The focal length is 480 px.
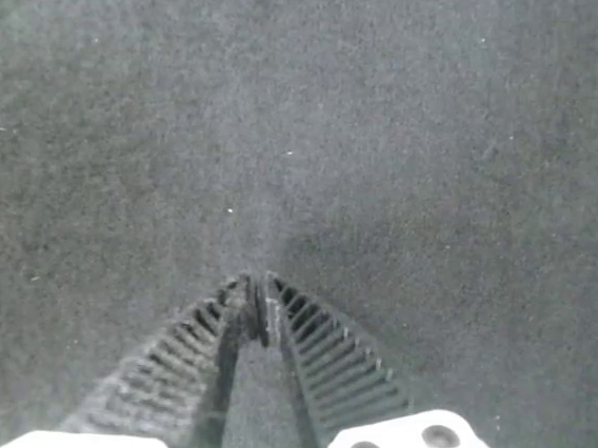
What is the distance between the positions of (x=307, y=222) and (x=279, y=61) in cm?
4.9

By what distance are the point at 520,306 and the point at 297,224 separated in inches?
2.86

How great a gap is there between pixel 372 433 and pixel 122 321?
96 millimetres

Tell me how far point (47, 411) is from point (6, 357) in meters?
0.021

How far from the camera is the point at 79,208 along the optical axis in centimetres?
14.5

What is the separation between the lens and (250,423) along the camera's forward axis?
14.8 centimetres

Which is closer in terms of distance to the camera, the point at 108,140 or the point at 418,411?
the point at 418,411

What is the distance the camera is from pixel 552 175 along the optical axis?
0.476 feet

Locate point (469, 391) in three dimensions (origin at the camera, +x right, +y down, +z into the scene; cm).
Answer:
(5.3, 5.2, 14.9)

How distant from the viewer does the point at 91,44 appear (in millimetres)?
142

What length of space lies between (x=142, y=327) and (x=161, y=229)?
3.1 centimetres

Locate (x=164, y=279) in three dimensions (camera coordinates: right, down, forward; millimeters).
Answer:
(-41, 17, 146)

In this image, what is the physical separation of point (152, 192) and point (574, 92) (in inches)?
5.11

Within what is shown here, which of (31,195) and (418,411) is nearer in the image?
(418,411)

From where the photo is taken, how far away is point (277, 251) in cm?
14.6

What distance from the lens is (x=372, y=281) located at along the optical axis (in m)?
0.147

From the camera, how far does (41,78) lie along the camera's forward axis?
0.468ft

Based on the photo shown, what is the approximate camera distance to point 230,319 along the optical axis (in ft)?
0.361

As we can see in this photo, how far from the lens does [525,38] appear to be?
0.467ft

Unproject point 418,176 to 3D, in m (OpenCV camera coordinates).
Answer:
(0.036, -0.014, 0.145)
